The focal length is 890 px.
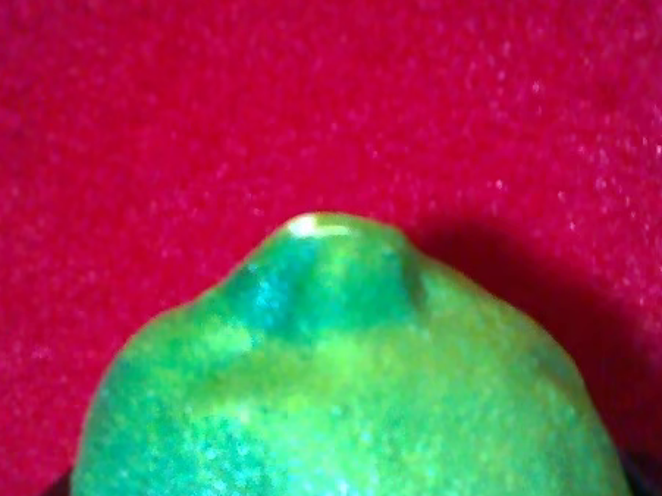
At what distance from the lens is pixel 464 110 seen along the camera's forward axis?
0.12 metres

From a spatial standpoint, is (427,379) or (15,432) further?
(15,432)

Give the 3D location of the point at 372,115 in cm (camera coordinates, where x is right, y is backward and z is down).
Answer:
(0.6, -12.1, -1.8)

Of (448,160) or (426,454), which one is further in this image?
(448,160)

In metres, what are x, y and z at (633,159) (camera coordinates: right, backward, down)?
(0.041, -0.122, -0.012)

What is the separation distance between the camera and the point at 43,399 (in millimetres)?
135

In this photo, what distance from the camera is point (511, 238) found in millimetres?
126

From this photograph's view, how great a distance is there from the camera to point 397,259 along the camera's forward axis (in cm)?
8.7

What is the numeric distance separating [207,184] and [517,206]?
4.3 cm

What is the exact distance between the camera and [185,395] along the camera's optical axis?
82 mm

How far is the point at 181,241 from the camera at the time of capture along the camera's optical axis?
0.13m

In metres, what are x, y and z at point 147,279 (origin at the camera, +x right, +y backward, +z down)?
(-0.026, -0.129, 0.005)

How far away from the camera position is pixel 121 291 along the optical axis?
5.09 inches

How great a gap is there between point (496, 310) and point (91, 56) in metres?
0.06

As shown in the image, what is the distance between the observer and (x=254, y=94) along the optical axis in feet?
0.40

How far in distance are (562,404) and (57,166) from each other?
75mm

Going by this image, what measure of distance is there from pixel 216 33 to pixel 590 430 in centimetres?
6.9

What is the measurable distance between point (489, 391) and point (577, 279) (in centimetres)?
5.0

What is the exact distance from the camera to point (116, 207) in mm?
126

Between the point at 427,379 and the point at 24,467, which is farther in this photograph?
the point at 24,467
